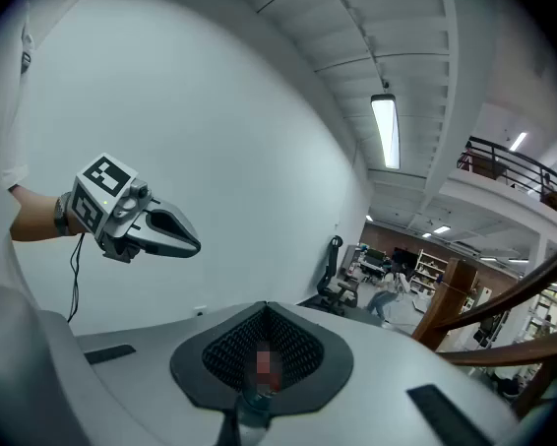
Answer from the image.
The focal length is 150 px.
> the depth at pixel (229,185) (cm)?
81.0 centimetres
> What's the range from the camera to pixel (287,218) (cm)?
125.1 centimetres
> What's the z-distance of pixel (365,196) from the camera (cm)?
289.3 centimetres
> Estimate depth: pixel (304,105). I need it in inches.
41.0 inches
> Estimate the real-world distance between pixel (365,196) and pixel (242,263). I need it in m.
2.927 metres
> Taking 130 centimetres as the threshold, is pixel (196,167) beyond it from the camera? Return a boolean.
false
